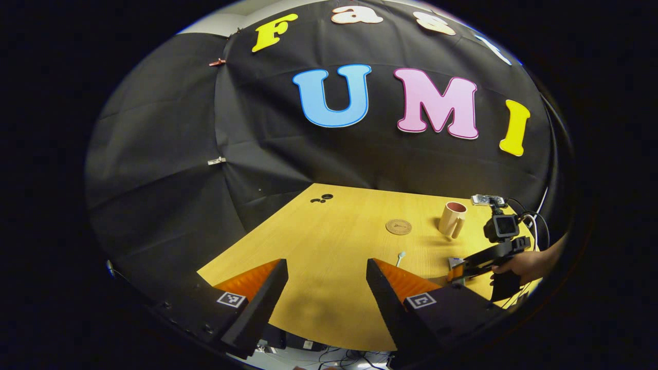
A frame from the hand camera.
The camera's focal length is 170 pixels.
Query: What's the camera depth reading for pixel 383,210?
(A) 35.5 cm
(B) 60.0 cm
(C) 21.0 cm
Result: (B)
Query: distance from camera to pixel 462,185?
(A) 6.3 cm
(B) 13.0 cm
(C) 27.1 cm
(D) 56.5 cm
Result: (D)
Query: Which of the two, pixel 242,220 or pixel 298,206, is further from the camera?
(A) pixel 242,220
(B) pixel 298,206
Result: (A)
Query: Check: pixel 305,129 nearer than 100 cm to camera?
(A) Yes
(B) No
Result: (A)
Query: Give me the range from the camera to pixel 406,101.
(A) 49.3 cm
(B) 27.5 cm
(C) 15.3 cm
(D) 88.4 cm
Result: (A)
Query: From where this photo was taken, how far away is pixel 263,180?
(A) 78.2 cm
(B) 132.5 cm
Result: (A)
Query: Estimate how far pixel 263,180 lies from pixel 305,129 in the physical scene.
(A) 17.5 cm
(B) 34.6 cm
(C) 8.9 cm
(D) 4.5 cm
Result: (B)
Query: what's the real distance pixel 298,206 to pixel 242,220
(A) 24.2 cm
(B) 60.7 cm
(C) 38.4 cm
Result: (C)
